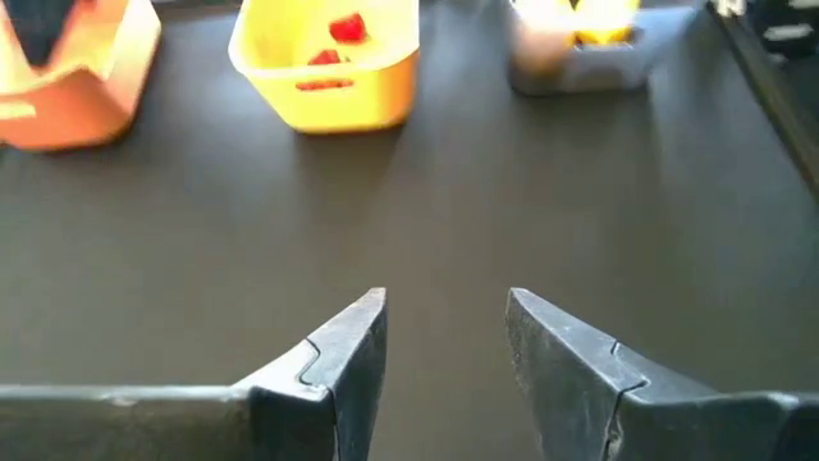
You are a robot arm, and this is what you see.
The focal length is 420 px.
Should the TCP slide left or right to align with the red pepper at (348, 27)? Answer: left
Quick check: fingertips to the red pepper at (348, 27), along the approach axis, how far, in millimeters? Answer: approx. 347 millimeters
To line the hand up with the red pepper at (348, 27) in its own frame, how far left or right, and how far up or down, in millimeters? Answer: left by 74 millimeters / up by 108 millimeters
